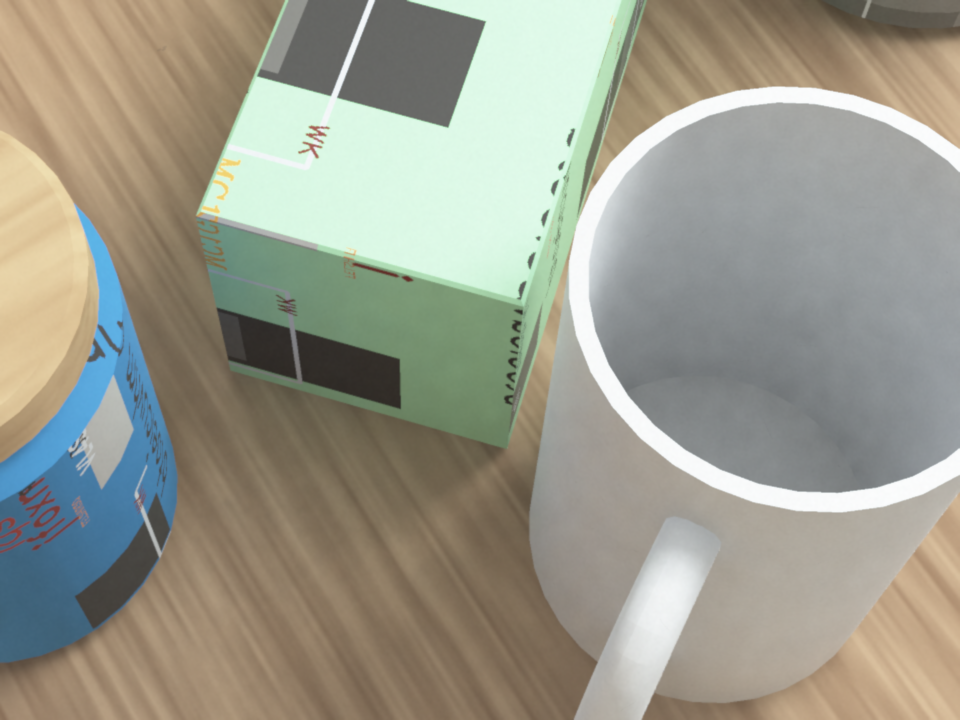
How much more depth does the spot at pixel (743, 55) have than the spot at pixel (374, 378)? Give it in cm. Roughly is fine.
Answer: The front-to-back separation from the spot at pixel (374, 378) back to the spot at pixel (743, 55) is 6 centimeters.
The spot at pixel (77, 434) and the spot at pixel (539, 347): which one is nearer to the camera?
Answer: From the camera's viewpoint, the closer of the spot at pixel (77, 434) and the spot at pixel (539, 347) is the spot at pixel (77, 434).
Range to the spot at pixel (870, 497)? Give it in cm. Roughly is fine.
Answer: From the viewpoint of this photo, the spot at pixel (870, 497) is 28 centimeters away.
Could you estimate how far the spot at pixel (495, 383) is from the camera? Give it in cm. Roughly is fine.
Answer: The distance from the camera to the spot at pixel (495, 383) is 37 centimeters.
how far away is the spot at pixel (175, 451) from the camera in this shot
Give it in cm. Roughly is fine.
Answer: From where the picture was taken, the spot at pixel (175, 451) is about 40 centimeters away.
